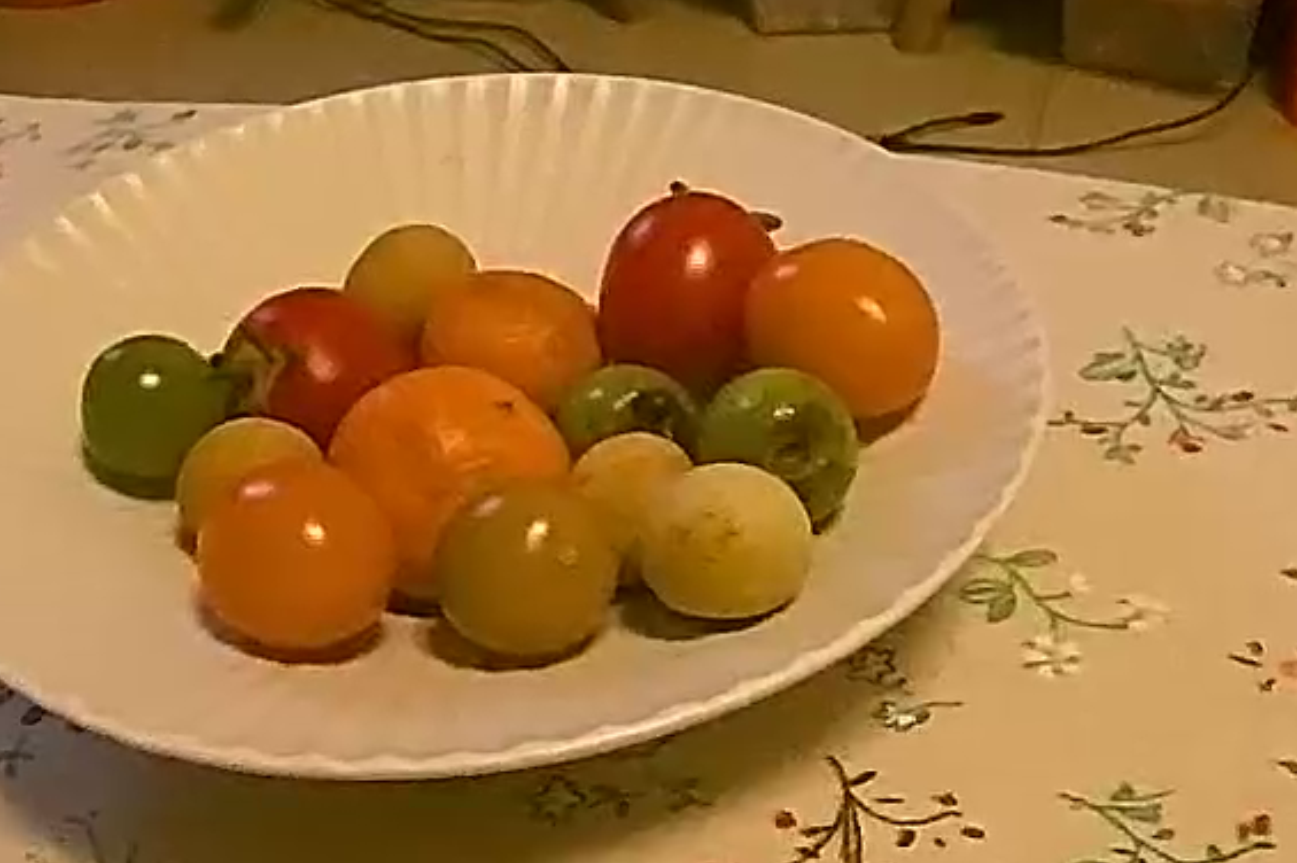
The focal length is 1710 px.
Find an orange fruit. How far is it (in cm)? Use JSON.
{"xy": [513, 324], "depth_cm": 31.3}
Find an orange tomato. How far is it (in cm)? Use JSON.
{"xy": [843, 315], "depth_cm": 29.4}
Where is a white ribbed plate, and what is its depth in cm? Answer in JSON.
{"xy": [53, 574], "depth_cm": 27.0}
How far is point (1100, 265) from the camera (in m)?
0.390
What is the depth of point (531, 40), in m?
1.228
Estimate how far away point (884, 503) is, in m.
0.286
